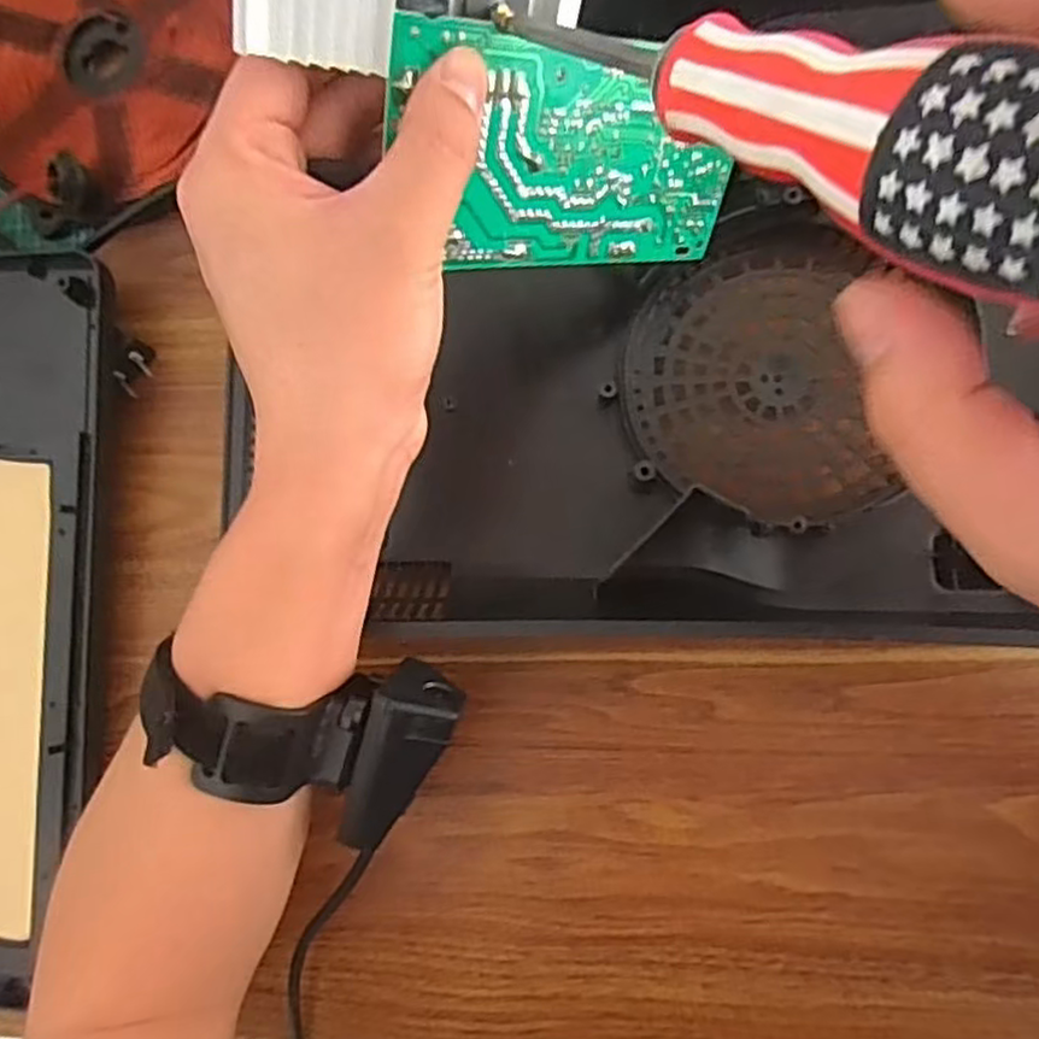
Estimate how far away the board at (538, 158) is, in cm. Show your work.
Edges: (386, 144), (704, 144)
Physical span ≈ 10.8 cm
Apparent span = 704 − 386 = 318 px
Focal length ≈ 790 px
Distance = focal length × physical span ÷ apparent span = 790 × 10.8 ÷ 318 = 26.8 cm
